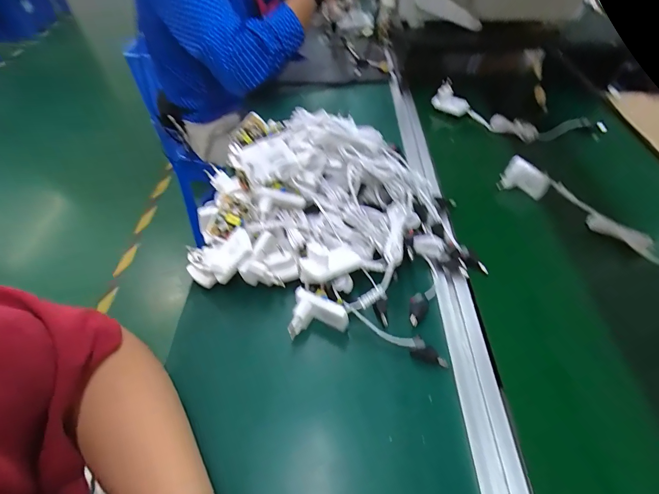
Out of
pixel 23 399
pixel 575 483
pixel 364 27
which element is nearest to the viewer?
pixel 23 399

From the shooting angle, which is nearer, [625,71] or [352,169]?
[352,169]

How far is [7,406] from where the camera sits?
216mm

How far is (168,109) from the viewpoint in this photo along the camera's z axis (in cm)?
105.0

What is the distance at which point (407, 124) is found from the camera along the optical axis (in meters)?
0.673

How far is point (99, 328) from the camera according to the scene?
287 mm

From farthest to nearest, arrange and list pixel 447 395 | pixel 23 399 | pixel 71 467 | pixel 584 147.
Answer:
1. pixel 584 147
2. pixel 447 395
3. pixel 71 467
4. pixel 23 399

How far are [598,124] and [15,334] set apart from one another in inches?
34.37

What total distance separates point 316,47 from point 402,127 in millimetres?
407

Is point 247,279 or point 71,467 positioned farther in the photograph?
point 247,279

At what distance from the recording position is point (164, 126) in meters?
1.068

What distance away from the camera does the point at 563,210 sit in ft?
1.703

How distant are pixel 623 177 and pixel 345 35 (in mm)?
693

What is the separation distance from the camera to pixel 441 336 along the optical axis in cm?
37.9

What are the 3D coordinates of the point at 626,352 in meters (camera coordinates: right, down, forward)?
(0.354, 0.126, 0.418)

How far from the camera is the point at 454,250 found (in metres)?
0.450

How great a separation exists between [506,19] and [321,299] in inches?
27.96

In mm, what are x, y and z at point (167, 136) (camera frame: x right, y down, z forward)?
(-518, -353, 1119)

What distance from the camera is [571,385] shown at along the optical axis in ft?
1.413

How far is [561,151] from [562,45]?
0.888 feet

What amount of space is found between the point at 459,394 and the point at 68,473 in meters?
0.336

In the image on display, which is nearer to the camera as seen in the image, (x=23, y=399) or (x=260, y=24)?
(x=23, y=399)

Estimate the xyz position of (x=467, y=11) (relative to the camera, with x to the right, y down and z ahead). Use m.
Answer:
(0.272, -0.466, 0.693)
